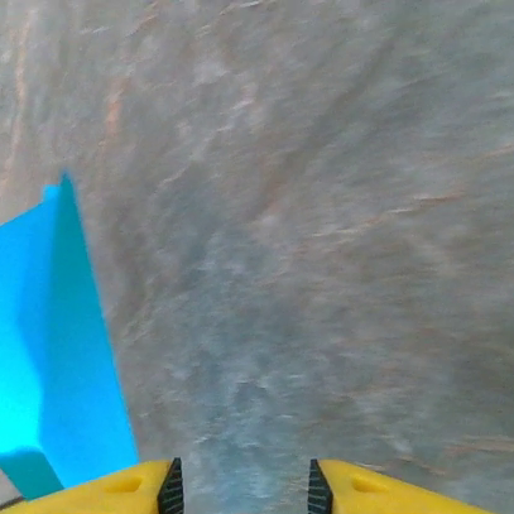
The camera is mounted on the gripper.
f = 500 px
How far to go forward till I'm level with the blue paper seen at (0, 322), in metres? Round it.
0.07 m

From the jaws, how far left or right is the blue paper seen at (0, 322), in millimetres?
80 mm to the left

